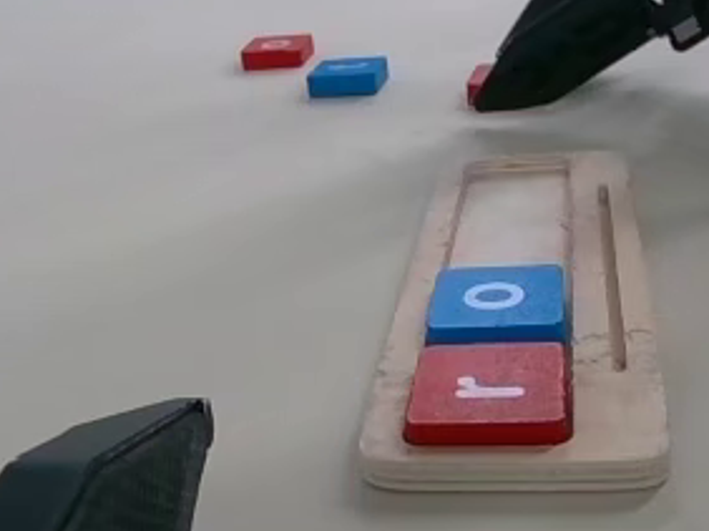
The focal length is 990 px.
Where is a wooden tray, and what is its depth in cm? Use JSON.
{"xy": [637, 391], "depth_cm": 20.0}
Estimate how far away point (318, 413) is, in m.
0.217
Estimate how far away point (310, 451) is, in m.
0.206
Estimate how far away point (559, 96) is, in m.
0.375
